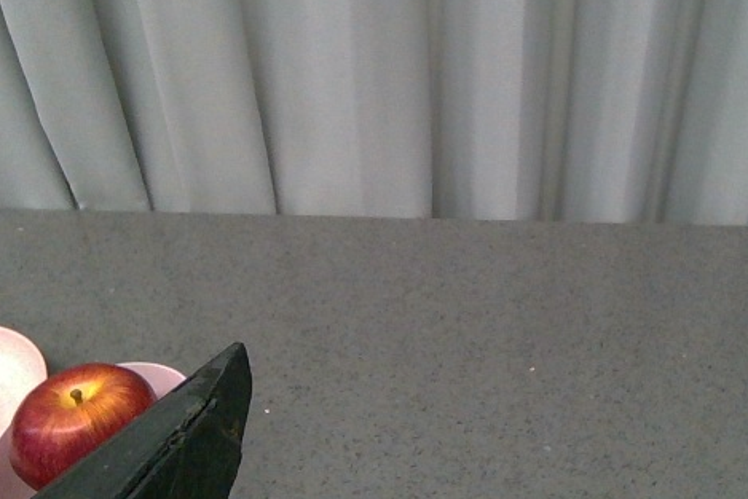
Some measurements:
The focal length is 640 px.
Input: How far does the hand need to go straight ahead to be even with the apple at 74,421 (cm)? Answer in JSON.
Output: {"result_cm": 16.9}
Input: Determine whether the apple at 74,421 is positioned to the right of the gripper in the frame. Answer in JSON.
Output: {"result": false}
